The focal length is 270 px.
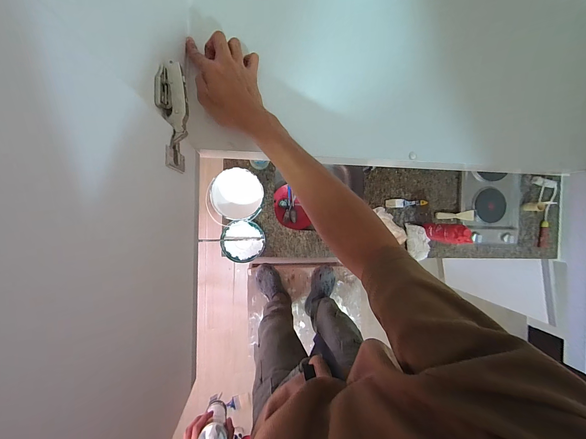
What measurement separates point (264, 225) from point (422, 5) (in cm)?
82.2

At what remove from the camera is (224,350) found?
6.554 feet

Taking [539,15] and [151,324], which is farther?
[539,15]

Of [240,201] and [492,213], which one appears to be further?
[492,213]

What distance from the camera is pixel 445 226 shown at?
1.038 m

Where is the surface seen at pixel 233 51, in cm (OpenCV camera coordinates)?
(-8.5, -24.1, 38.2)

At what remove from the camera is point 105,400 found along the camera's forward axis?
0.855ft

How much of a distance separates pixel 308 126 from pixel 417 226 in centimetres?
72.7

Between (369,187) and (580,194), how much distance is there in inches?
26.79

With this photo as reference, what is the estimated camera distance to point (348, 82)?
57.7 cm

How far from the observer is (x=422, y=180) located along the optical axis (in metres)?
1.186

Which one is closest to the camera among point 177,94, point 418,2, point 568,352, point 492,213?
point 177,94

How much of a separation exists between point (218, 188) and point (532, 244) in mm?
1382

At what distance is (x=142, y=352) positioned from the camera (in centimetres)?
30.1

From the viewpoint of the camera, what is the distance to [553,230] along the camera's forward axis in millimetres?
1103

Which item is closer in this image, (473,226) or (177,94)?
(177,94)

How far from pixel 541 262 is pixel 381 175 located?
90.8 cm

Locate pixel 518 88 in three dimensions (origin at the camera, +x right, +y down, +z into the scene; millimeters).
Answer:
(522, -304, 618)

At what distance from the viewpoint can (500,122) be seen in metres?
0.684

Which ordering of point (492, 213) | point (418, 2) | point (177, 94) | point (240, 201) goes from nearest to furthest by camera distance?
point (177, 94) → point (418, 2) → point (240, 201) → point (492, 213)

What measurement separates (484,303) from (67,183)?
2370 mm

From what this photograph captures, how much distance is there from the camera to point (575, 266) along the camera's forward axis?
0.518m

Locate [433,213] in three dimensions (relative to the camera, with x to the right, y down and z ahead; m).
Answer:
(0.613, -0.026, 1.165)
